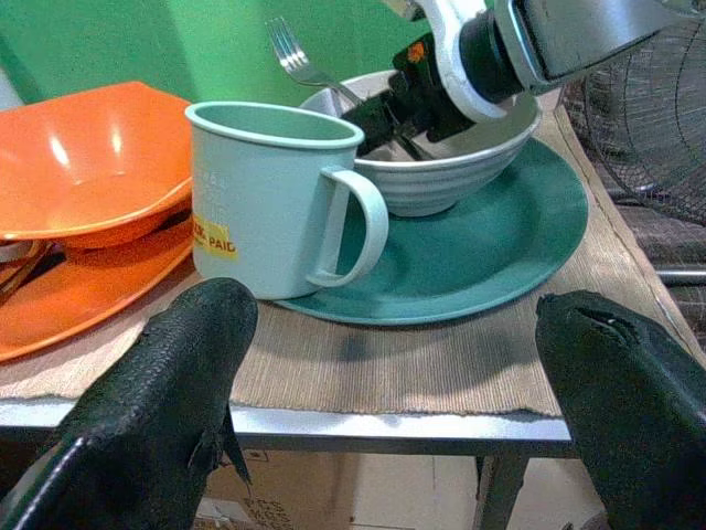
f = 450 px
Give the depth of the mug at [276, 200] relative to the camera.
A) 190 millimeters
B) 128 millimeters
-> A)
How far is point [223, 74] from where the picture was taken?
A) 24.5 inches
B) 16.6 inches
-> B)
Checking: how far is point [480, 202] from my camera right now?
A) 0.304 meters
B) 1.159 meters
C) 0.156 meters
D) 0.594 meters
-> A)
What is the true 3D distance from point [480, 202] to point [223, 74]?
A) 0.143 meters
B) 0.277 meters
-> B)
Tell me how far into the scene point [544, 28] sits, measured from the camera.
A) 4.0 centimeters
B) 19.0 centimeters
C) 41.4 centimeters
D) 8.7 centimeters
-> B)
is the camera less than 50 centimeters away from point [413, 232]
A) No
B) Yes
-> B)
